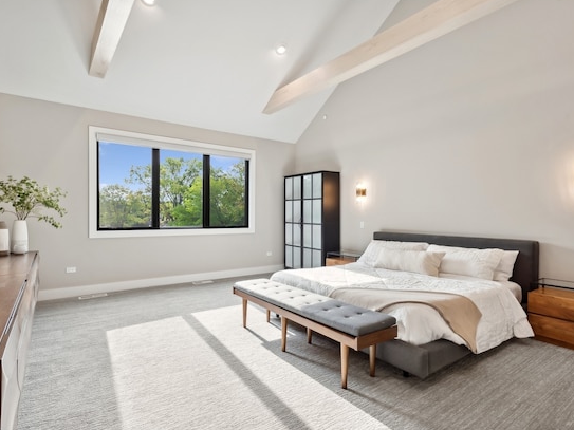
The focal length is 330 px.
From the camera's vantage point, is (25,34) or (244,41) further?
(244,41)

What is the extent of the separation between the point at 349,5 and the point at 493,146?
9.55 feet

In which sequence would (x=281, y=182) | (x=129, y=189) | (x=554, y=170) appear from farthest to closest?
(x=281, y=182) > (x=129, y=189) > (x=554, y=170)

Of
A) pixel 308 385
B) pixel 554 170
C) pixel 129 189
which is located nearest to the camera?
pixel 308 385

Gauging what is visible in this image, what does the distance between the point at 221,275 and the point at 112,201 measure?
222cm

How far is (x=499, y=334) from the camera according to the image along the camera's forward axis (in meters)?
3.04

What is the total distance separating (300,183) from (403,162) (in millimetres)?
2038

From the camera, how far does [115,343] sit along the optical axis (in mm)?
3127

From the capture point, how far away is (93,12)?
3782 millimetres

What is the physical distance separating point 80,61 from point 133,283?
10.5ft

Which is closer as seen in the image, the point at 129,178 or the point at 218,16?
the point at 218,16

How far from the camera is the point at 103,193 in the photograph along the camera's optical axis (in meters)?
5.12

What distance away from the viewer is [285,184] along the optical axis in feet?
22.5

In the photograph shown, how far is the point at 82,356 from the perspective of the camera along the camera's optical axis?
2.84 meters

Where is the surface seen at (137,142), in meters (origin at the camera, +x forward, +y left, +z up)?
(5.27, 2.36, 1.15)

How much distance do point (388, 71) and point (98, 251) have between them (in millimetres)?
5268

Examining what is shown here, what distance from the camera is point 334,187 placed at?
610cm

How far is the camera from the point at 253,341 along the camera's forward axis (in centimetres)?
319

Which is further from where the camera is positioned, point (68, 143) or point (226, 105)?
point (226, 105)

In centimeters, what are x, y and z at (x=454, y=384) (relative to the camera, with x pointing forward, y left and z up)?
(241, -121, -123)

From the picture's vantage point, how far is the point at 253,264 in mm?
6552

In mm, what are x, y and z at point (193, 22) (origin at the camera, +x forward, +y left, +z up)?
(4202, 1171, 2418)

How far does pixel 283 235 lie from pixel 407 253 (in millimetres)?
3268
